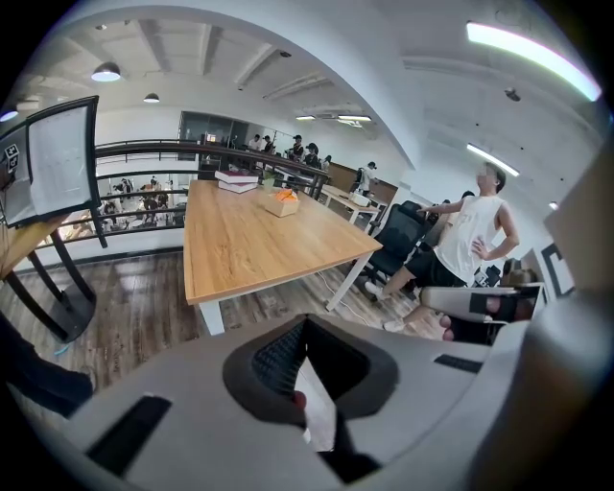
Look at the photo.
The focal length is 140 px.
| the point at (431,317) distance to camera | 151.7cm. |
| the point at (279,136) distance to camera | 526.9cm. |
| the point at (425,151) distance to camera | 316.1cm. |
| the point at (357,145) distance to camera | 463.6cm. |
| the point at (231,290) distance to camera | 31.0cm. |
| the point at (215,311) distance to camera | 34.7cm. |
